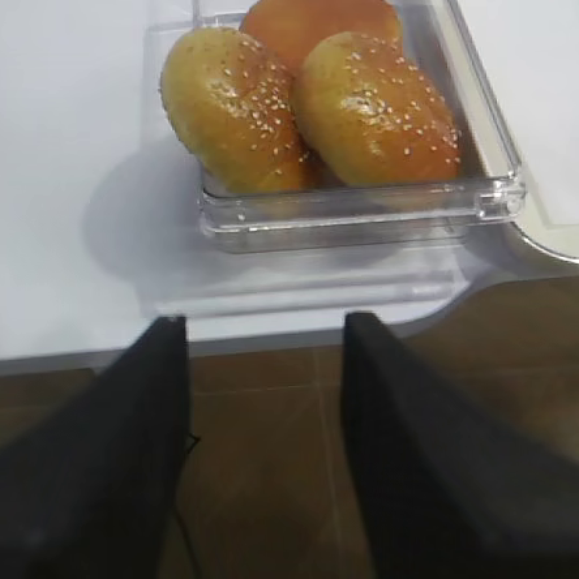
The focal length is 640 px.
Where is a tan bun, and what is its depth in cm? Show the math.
Position in the image: (377, 121)
Endpoints: (297, 112), (444, 103)
Apparent size = √((444 − 297)² + (112 − 103)²) = 147 px
Actual size ≈ 6.4 cm
Depth = focal length × actual size / apparent size = 640 × 6.4 / 147 = 27.9 cm
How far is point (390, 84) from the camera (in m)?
0.259
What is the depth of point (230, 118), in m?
0.256
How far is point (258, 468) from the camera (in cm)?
101.5
